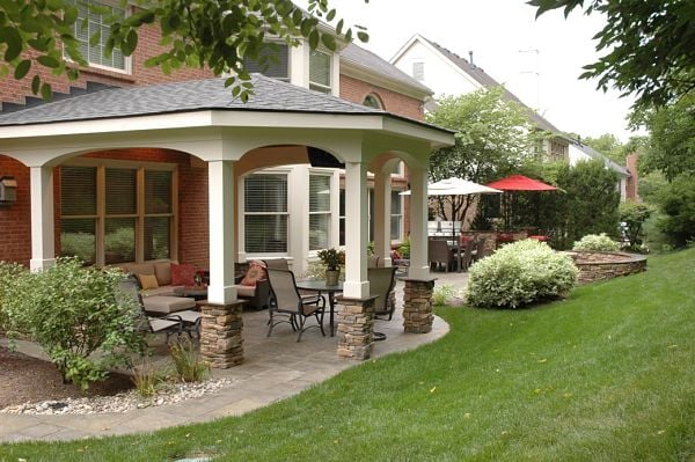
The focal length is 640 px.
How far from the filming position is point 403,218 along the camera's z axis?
2139 cm

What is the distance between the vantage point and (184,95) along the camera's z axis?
866 cm

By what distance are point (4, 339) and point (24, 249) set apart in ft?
5.40

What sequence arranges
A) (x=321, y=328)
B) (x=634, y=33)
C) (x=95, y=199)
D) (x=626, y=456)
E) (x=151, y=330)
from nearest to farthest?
1. (x=626, y=456)
2. (x=634, y=33)
3. (x=151, y=330)
4. (x=321, y=328)
5. (x=95, y=199)

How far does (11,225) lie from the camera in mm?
9797

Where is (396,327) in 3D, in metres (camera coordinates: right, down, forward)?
(0.78, 1.52, 10.16)

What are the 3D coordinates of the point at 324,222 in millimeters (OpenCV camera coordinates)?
(-569, -204, 16188)

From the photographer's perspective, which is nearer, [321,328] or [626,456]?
[626,456]

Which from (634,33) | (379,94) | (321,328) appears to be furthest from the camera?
(379,94)

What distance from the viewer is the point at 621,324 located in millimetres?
8055

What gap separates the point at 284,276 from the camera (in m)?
8.98

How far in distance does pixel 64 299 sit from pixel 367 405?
3.24 metres

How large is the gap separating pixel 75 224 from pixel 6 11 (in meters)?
8.80

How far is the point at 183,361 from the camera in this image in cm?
692

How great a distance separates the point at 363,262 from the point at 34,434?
13.3ft

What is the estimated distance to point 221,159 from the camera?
7.52 metres

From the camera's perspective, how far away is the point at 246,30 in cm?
404

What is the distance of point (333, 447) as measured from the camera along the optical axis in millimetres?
4609

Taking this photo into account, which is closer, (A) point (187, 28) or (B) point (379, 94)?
(A) point (187, 28)

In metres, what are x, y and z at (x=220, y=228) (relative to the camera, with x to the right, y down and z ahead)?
(-1.49, -0.03, 7.57)

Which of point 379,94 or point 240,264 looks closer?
point 240,264

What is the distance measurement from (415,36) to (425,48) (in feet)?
2.76

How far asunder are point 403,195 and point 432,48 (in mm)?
14554
